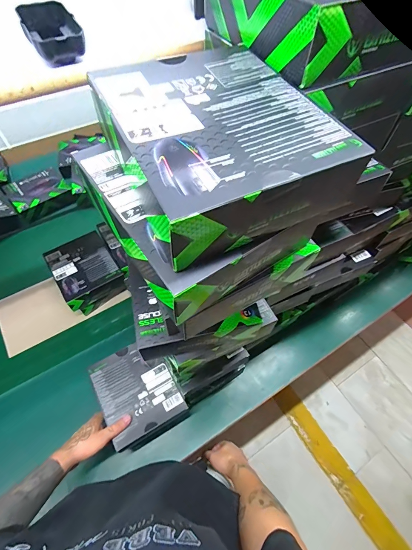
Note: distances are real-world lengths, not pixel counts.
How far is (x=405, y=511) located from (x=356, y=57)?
63.56 inches

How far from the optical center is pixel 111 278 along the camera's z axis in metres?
0.76

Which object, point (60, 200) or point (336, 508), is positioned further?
point (336, 508)

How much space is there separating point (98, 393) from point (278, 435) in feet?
3.26

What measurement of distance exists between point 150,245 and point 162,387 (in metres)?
0.48

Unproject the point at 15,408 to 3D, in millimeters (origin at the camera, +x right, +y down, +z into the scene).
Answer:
(-450, 314, 685)

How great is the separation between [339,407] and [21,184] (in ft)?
5.27

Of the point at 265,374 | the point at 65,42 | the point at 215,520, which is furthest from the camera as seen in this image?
the point at 265,374

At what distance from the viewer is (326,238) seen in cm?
43.9

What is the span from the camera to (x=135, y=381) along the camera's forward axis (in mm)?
623

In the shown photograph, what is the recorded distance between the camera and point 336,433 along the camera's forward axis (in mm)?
1332

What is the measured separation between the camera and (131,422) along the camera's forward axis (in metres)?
0.58

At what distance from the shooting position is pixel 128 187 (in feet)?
0.83

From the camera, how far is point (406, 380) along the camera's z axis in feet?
4.72

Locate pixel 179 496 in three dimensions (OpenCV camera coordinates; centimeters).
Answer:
(-4.1, 34.5, 45.2)

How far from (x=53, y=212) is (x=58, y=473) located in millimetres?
781

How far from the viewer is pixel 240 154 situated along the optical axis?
201mm

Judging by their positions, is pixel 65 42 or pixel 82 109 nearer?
pixel 65 42

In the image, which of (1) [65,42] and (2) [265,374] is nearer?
(1) [65,42]

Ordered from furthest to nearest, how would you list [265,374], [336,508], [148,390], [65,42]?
[336,508] → [265,374] → [148,390] → [65,42]

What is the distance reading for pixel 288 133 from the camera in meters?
0.21

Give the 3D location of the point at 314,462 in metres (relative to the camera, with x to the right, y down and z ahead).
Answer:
(0.453, 0.782, 1.212)

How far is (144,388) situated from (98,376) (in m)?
0.10
